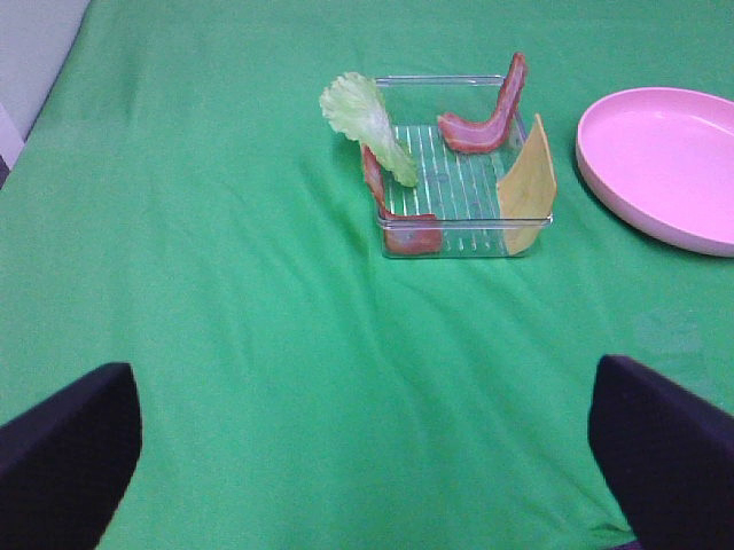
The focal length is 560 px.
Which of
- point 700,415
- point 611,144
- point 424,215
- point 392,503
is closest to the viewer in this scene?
point 700,415

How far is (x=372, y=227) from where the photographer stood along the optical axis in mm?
480

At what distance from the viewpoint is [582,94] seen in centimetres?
60.6

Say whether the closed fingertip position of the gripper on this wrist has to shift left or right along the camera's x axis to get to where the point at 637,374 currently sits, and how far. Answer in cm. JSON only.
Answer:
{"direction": "right", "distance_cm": 5.1}

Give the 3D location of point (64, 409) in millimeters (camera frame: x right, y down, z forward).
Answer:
(-50, 27, 95)

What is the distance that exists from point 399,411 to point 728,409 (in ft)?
0.724

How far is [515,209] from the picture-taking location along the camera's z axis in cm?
47.6

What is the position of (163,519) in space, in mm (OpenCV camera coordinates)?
(-117, 157, 332)

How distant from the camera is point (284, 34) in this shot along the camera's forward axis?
0.673m

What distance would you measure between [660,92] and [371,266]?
0.355m

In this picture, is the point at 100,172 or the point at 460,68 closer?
the point at 100,172

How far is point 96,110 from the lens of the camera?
0.574 metres

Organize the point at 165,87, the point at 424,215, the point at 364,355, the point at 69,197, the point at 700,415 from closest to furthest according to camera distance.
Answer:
the point at 700,415 → the point at 364,355 → the point at 424,215 → the point at 69,197 → the point at 165,87

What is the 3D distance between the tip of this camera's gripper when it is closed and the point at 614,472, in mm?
51

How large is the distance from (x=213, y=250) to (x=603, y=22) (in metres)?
0.556

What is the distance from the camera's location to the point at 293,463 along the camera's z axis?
354 mm

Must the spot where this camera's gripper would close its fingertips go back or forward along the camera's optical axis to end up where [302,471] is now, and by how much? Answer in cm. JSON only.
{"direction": "forward", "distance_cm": 23.0}

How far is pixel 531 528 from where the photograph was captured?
0.332m

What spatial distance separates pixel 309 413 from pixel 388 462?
60 millimetres

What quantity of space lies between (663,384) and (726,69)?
682mm

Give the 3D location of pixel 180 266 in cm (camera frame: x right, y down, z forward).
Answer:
(-14.6, 1.3, 45.1)

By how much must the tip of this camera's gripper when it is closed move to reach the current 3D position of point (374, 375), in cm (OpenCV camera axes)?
(0.7, 5.5, 27.2)

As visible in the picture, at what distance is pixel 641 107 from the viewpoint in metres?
0.571

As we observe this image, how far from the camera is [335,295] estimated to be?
1.428 feet

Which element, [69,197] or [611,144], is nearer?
[69,197]

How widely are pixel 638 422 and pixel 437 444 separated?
0.275 metres

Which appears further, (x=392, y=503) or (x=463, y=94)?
(x=463, y=94)
